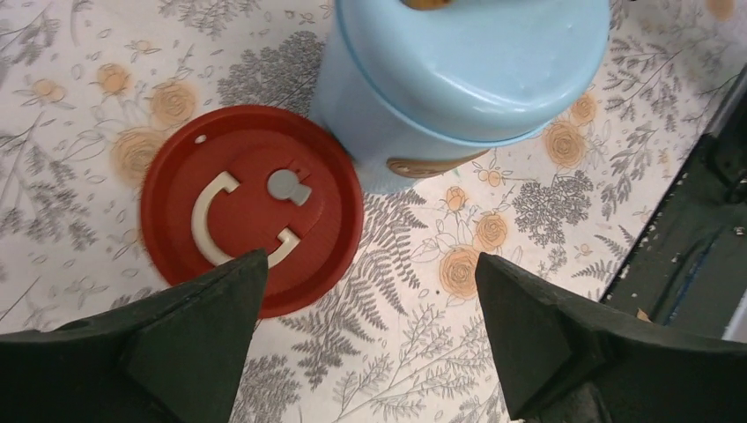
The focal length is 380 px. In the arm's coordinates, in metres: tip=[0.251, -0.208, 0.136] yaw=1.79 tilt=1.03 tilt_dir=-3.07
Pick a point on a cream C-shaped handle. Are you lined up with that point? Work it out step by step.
Cream C-shaped handle: at (224, 182)
Spot straight below the gripper: (343, 264)
Gap right in the picture ≈ -0.064 m
Gap up in the picture ≈ 0.042 m
Picture right, in the arm's axes = (cos(yaw), sin(yaw)) = (cos(1.79), sin(1.79)) = (-0.217, 0.976)
Picture up, in the arm's axes = (-sin(yaw), cos(yaw)) = (-0.976, -0.217)
Move = gap right * picture right + gap up * picture up = -0.064 * (-0.217, 0.976) + 0.042 * (-0.976, -0.217) = (-0.027, -0.072) m
Target = tip + move = (0.251, -0.208) + (-0.027, -0.072) = (0.224, -0.280) m
Length of the move = sqrt((-0.027)^2 + (-0.072)^2) = 0.077 m
Lined up (within 0.02 m)? 0.077 >= 0.02, so no
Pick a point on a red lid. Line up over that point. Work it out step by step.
Red lid: at (250, 152)
Spot straight below the gripper: (343, 264)
Gap right in the picture ≈ -0.052 m
Gap up in the picture ≈ 0.060 m
Picture right, in the arm's axes = (cos(yaw), sin(yaw)) = (cos(1.79), sin(1.79)) = (-0.217, 0.976)
Picture up, in the arm's axes = (-sin(yaw), cos(yaw)) = (-0.976, -0.217)
Move = gap right * picture right + gap up * picture up = -0.052 * (-0.217, 0.976) + 0.060 * (-0.976, -0.217) = (-0.047, -0.064) m
Target = tip + move = (0.251, -0.208) + (-0.047, -0.064) = (0.204, -0.272) m
Length of the move = sqrt((-0.047)^2 + (-0.064)^2) = 0.079 m
Already lined up (within 0.02 m)? 0.079 >= 0.02, so no
